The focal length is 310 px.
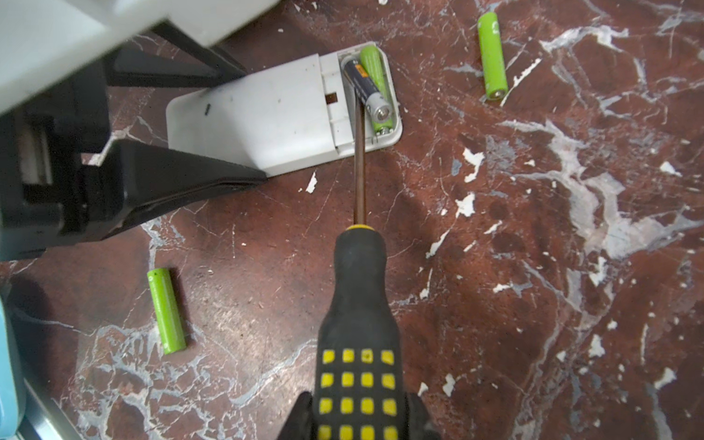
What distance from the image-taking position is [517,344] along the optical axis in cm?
14.6

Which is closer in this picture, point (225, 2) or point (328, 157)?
point (225, 2)

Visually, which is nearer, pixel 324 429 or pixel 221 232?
pixel 324 429

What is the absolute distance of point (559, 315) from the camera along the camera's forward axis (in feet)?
0.48

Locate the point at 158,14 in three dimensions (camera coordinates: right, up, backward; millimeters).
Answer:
(-43, 42, -71)

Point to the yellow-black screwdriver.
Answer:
(357, 313)

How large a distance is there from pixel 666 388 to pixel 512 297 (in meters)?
0.07

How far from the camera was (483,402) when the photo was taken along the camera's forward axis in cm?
14.4

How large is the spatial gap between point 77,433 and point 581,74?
1.069 ft

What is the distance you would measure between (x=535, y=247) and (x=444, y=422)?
0.292ft

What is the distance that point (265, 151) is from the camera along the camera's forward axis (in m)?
0.17

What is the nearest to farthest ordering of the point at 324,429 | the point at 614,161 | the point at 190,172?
the point at 324,429 < the point at 190,172 < the point at 614,161

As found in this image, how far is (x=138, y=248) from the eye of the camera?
0.19 meters

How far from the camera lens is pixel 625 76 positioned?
0.16 meters

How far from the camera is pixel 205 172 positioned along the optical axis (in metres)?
0.13

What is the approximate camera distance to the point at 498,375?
14.5cm

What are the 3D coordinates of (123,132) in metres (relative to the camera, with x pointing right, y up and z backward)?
(-0.147, 0.052, -0.205)

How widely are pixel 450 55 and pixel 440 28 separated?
18 mm
